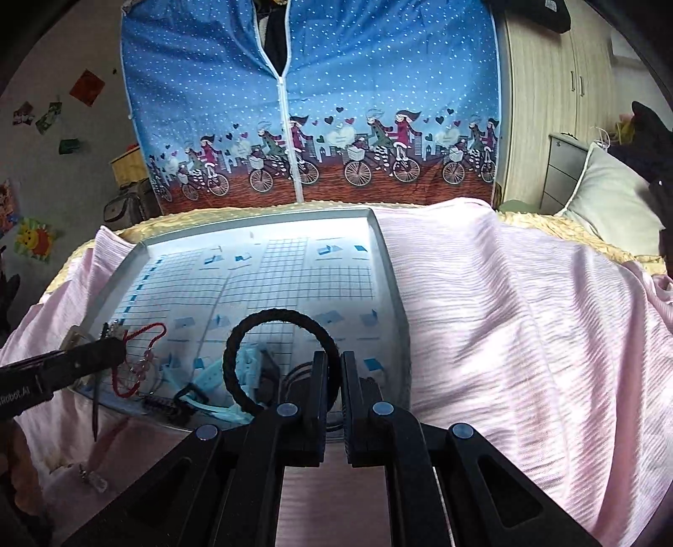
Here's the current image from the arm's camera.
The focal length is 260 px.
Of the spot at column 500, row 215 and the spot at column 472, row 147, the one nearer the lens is the spot at column 500, row 215.
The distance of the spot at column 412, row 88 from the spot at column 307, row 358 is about 85.2 centimetres.
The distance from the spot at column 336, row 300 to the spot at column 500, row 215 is 43.3 centimetres.
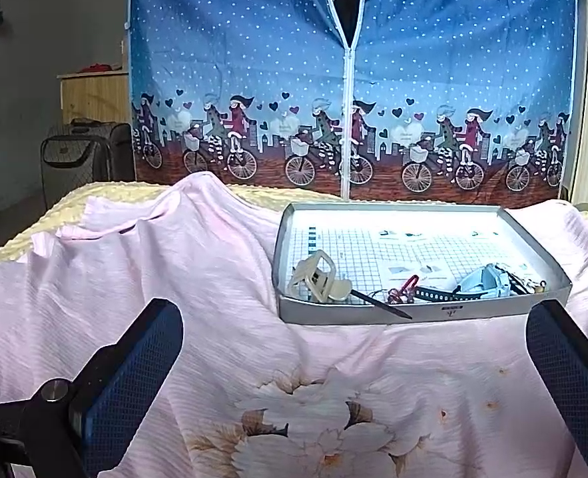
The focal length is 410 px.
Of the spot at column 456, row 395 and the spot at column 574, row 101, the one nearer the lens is the spot at column 456, row 395.
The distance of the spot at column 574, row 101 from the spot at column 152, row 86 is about 146.2 centimetres.
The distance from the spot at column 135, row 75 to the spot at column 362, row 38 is 78.1 centimetres.
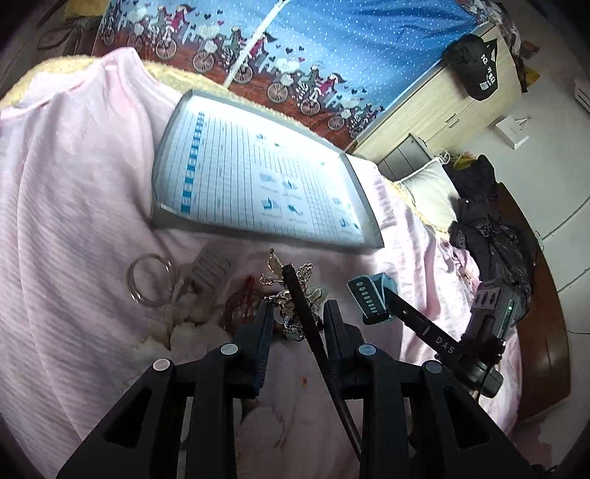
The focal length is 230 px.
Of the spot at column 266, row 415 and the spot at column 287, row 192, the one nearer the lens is the spot at column 266, row 415.
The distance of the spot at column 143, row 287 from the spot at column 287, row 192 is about 24.1 centimetres.
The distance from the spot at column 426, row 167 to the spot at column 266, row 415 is 115.5 centimetres.
